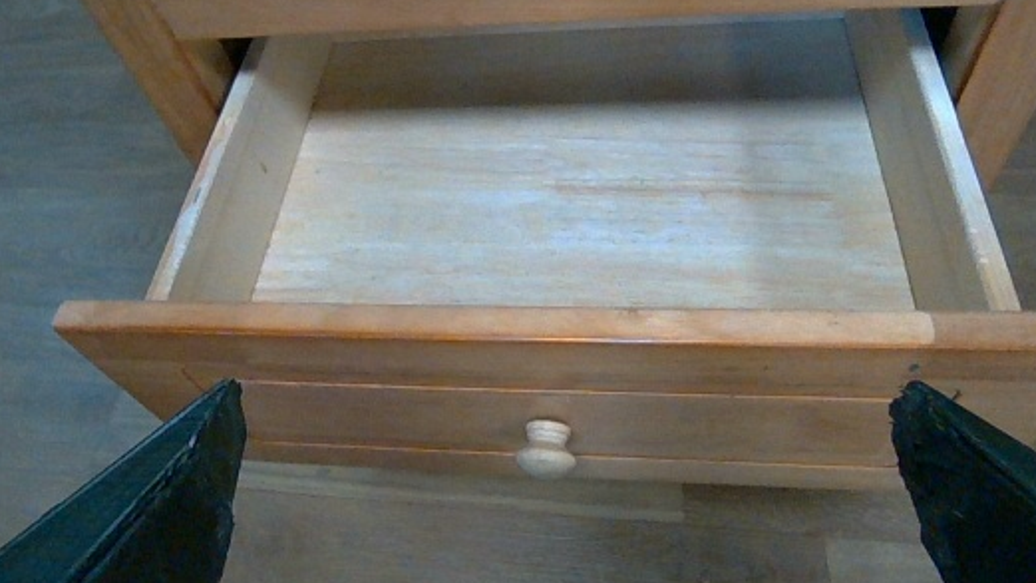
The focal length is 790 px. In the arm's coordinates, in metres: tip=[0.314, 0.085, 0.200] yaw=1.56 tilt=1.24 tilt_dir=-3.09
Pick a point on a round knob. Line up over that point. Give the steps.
Round knob: pixel (547, 460)
Spot straight below the gripper: below the picture
Offset right in the picture ≈ -0.020 m
Offset up in the picture ≈ 0.084 m
Picture right, in the arm's axes = (cos(yaw), sin(yaw)) = (cos(1.56), sin(1.56)) = (0.011, 1.000)
Picture up, in the arm's axes = (-sin(yaw), cos(yaw)) = (-1.000, 0.011)
Move = offset right × picture right + offset up × picture up = -0.020 × (0.011, 1.000) + 0.084 × (-1.000, 0.011) = (-0.084, -0.019) m
New position = tip + move = (0.314, 0.085) + (-0.084, -0.019) = (0.230, 0.066) m
Distance to move = √((-0.084)² + (-0.019)²) = 0.086 m
Lined up to begin with (within 0.02 m)? 0.086 ≥ 0.02, so no
